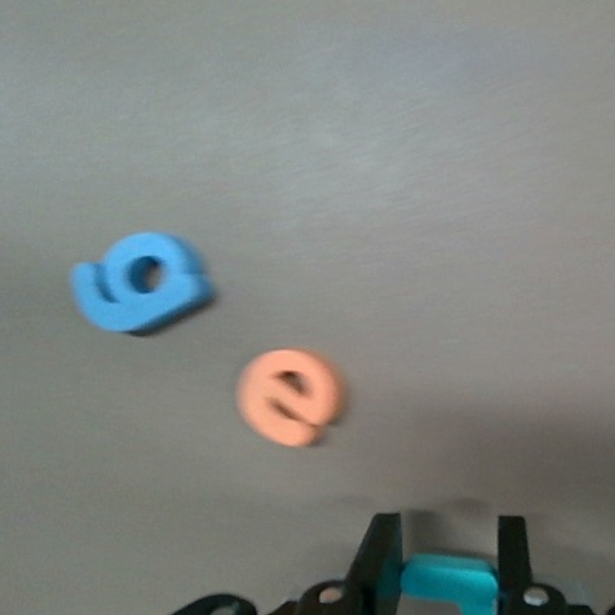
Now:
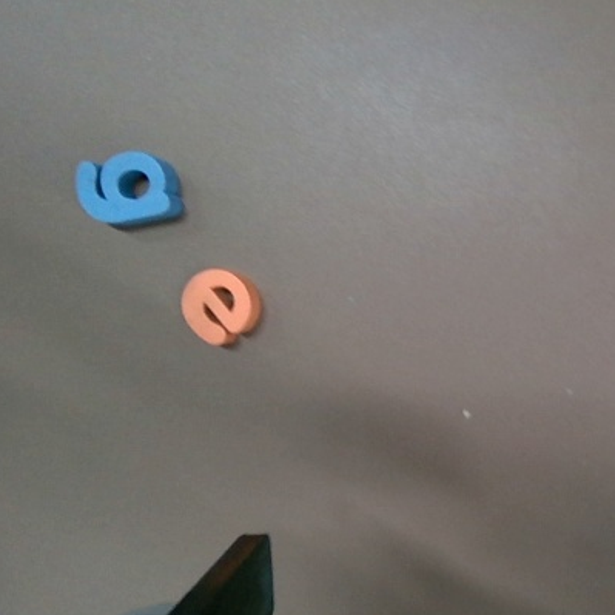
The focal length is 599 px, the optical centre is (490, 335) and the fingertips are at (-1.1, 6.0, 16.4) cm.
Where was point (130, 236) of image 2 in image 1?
[155, 340]
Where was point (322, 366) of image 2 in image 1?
[437, 435]
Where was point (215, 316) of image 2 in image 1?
[287, 409]
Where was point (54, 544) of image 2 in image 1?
out of view
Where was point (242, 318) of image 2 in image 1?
[323, 403]
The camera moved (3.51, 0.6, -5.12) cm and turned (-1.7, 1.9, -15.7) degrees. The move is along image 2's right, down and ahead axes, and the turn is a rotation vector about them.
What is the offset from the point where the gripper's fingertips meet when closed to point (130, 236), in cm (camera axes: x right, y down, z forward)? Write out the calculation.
Match in image 1: (155, 340)
Lens distortion: small, but there's too little parallax to triangulate reliably
Depth ≈ 22.0 cm
Right of the camera ≈ -13.4 cm
Down from the camera ≈ -3.7 cm
From the fingertips = (right, down, depth) - fingertips = (-13.4, -3.7, 22.0) - (-1.1, 6.0, 16.4) = (-12.3, -9.7, 5.6) cm
Between the fingers? no
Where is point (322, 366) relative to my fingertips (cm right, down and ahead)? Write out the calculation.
Match in image 1: (437, 435)
Lens distortion: small
Without the rotation = (437, 435) rotated by (1.7, -1.9, 15.7) degrees = (395, 397)
Disparity in x = 395 - 322 = 73 px
Pixels from centre = 395 - 490 = -95 px
Depth = (focal length × move right - pixels from centre × move ahead) / disparity = (599 × 3.51 - (-95) × (-5.12)) / 73 = (2102.49 - 486.4) / 73 = 1616.09 / 73 = 22.1 cm
Right of the camera = (x - centre x) × depth / focal length = (322 - 490) × 22.1 / 599 = -6.2 cm
Down from the camera = (y - centre y) × depth / focal length = (366 - 335) × 22.1 / 599 = 1.1 cm
From the fingertips = (right, down, depth) - fingertips = (-6.2, 1.1, 22.1) - (-1.1, 6.0, 16.4) = (-5.1, -4.9, 5.7) cm
Between the fingers? no
